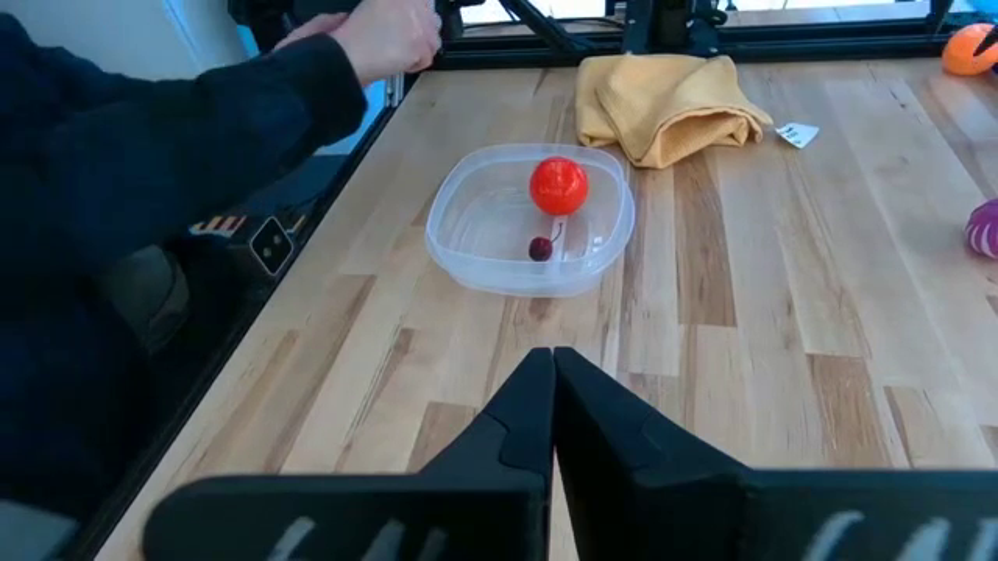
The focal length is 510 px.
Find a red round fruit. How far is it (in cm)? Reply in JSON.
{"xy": [559, 181], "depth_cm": 45.6}
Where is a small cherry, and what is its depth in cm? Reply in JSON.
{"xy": [541, 246], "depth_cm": 44.9}
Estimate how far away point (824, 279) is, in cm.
41.6
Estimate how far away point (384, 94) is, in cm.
71.1
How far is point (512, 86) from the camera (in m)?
0.714
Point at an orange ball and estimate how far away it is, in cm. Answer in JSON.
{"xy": [964, 63], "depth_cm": 59.8}
